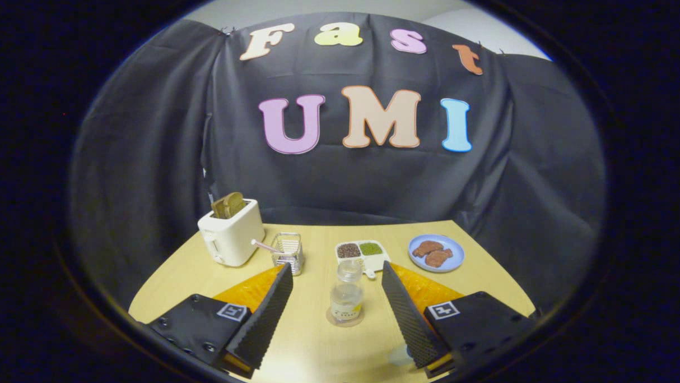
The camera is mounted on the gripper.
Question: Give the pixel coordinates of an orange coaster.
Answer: not in frame

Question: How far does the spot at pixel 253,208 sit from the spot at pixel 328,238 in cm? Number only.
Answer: 27.0

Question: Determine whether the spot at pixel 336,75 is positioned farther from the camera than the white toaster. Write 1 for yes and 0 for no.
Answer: 1

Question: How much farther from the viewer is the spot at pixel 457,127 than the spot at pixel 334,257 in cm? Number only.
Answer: 21.4

